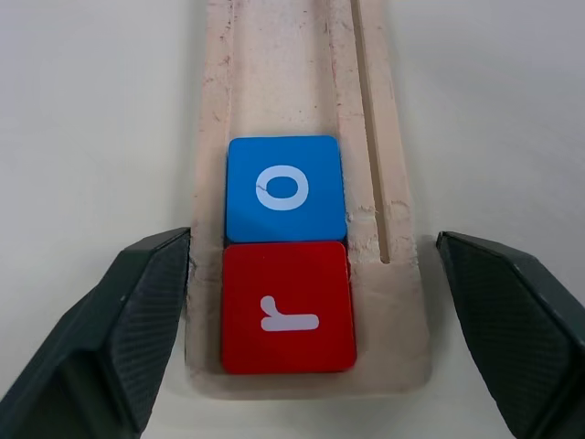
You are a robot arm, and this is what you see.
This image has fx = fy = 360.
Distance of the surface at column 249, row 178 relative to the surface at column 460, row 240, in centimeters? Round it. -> Around 6 centimeters, point to point.
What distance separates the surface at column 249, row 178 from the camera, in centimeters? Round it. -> It's 9 centimeters away.
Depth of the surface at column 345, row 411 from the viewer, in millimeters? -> About 89 millimeters from the camera.
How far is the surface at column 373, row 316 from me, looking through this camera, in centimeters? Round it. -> 9 centimeters from the camera.
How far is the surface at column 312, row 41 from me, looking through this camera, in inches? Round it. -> Around 5 inches.
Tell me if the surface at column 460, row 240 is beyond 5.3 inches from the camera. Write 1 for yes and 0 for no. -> 0
